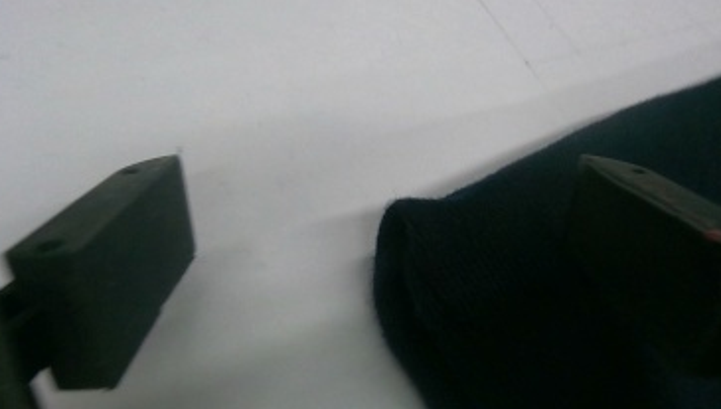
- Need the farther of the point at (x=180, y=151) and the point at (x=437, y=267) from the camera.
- the point at (x=180, y=151)
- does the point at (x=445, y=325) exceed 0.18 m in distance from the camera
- no
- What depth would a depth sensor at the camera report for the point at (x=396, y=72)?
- 0.154 m
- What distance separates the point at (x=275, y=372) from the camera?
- 0.101 m
